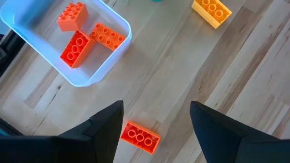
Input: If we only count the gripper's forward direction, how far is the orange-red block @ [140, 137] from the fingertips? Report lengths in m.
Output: 0.114 m.
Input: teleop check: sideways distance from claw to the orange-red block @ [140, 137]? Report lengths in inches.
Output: Left: 0.8 in.
